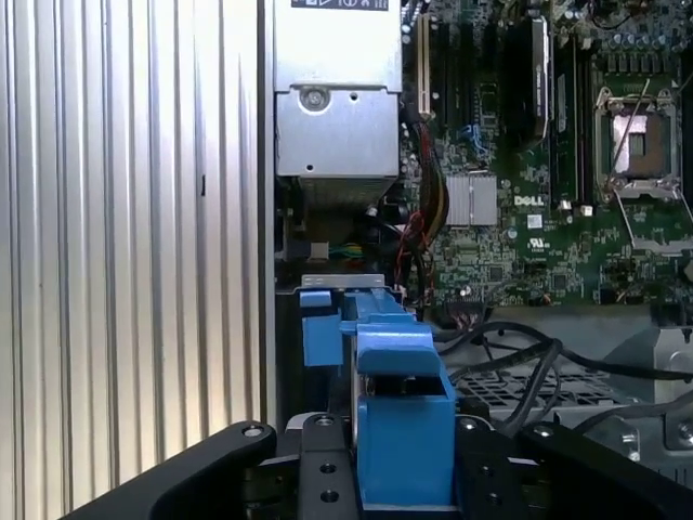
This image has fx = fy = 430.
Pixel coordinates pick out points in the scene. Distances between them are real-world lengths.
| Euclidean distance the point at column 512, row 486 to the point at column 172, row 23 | 43.1 cm. |
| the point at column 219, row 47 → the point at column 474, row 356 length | 35.6 cm. |
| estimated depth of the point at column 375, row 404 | 10.0 cm. |
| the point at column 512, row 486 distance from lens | 8.6 cm. |
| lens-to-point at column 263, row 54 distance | 21.9 cm. |
